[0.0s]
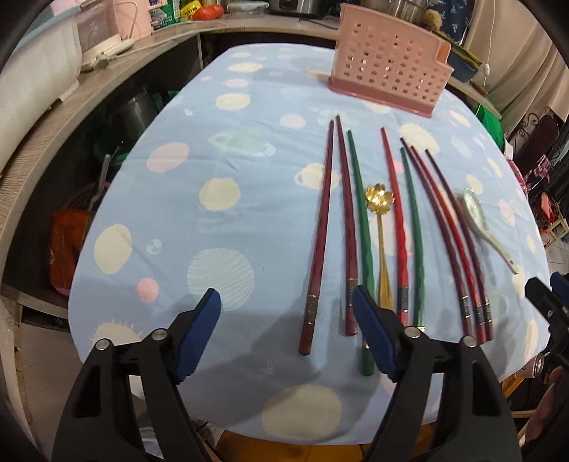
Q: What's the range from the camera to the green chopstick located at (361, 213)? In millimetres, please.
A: 174
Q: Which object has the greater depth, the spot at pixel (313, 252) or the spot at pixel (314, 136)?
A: spot at pixel (314, 136)
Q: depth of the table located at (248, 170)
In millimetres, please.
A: 189
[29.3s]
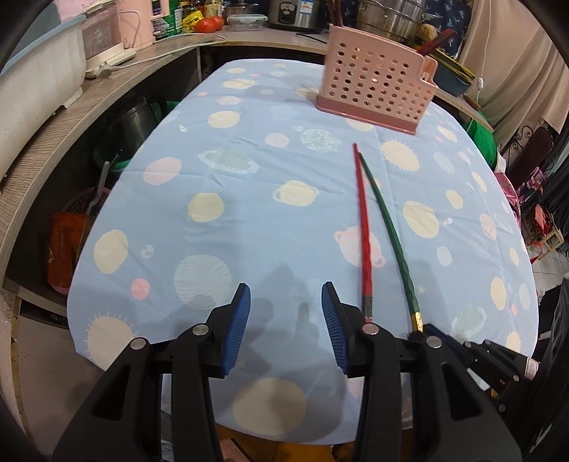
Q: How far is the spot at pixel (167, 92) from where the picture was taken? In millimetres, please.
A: 562
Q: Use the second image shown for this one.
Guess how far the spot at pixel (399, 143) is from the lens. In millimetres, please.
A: 287
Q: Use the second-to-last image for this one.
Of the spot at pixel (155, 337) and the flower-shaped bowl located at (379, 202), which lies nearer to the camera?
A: spot at pixel (155, 337)
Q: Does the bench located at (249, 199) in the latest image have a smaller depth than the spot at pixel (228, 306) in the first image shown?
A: nope
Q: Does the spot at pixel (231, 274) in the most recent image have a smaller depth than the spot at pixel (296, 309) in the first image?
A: nope
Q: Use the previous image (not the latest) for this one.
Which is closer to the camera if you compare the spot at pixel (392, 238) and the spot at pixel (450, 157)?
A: spot at pixel (392, 238)
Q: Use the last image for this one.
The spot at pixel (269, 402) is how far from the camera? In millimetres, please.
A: 120
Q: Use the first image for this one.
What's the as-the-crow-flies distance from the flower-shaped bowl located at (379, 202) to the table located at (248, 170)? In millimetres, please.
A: 119
